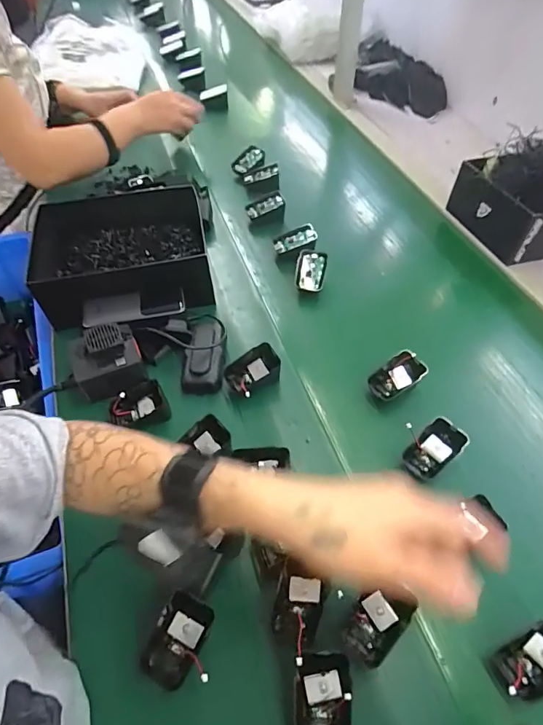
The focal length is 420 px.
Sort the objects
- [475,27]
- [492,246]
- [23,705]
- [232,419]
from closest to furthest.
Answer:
[23,705], [232,419], [492,246], [475,27]

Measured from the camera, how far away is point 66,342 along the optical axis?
55.3cm

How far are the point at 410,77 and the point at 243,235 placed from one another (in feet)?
2.672

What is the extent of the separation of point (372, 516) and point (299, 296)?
0.443m

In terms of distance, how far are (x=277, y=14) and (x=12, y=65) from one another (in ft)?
3.699

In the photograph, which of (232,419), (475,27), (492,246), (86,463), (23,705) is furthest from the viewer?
(475,27)

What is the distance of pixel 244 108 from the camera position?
1.301 metres

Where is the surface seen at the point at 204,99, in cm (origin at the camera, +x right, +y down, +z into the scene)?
(-16.6, -65.4, 113.3)

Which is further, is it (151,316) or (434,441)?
(151,316)

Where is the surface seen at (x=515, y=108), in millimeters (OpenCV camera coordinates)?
(629, -645, 1130)

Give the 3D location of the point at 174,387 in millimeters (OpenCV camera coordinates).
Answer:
(-123, 34, 542)

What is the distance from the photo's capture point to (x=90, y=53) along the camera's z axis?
1.236m

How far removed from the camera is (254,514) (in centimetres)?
27.0

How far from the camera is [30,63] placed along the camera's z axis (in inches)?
32.14

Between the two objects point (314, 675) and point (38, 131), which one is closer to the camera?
point (314, 675)

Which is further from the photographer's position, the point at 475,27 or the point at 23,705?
the point at 475,27

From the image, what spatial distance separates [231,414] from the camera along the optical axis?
52.5 cm

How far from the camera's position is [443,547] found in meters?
0.246

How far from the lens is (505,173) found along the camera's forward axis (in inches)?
28.29

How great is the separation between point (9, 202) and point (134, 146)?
270 mm

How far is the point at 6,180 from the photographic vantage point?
2.755 ft

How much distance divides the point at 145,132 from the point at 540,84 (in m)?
0.951

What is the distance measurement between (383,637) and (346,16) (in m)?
1.197
